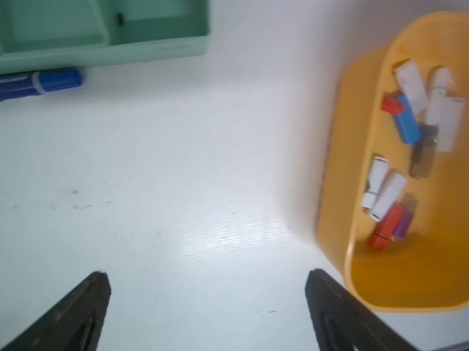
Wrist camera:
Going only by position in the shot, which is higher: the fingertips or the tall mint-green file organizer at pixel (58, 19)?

the tall mint-green file organizer at pixel (58, 19)

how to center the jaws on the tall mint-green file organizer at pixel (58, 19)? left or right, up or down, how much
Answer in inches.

left: 5.0 inches and up: 4.3 inches

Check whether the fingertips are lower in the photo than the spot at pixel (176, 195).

yes

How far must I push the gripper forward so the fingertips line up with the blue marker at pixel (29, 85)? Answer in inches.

5.1 inches

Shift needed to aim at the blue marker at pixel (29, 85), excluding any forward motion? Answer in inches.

left: 6.2 inches and up: 2.4 inches

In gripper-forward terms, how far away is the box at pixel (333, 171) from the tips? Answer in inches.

5.0 inches

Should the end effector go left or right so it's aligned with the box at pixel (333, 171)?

right

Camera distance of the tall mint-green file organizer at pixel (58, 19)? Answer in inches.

7.0 inches

